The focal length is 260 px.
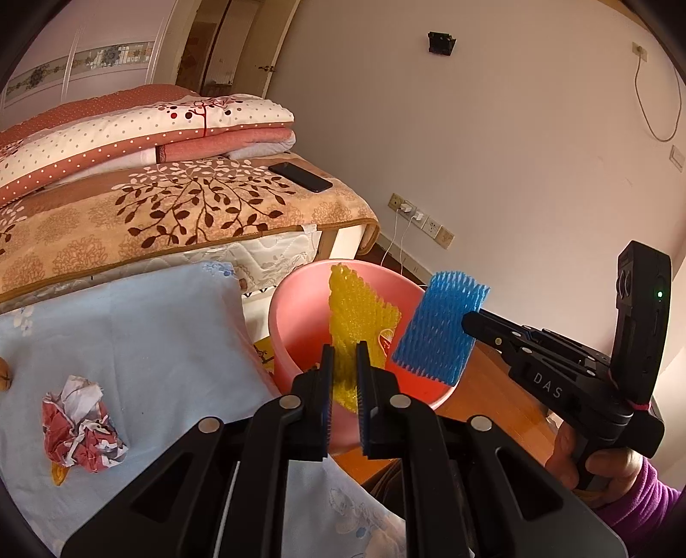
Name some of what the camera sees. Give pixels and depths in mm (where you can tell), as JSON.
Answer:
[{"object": "light blue cloth", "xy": [142, 326], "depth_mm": 212}, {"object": "pink bin", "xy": [296, 309], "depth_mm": 328}, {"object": "yellow foam net", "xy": [358, 320]}]

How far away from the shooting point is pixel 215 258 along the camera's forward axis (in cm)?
43.4

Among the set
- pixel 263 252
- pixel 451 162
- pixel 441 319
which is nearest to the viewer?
pixel 441 319

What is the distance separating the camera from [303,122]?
1.798 m

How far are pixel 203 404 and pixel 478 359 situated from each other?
1.164 m

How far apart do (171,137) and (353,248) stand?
20.82 inches

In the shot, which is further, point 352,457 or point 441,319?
point 352,457

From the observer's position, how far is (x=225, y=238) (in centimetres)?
40.6

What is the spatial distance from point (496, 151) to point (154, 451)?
4.579 ft

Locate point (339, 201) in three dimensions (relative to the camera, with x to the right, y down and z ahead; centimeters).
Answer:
(-1.0, -18.1, 57.0)

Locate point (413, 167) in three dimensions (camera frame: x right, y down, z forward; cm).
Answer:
(37.2, -61.8, 128.6)

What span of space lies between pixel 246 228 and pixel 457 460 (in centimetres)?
44.3

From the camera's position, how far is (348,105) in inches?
57.28

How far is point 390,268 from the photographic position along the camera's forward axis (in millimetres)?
1381

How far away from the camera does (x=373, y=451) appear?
0.066 metres

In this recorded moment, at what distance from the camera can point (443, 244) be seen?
1.281 m

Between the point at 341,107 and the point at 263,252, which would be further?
the point at 341,107

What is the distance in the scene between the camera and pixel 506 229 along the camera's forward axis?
3.397 feet
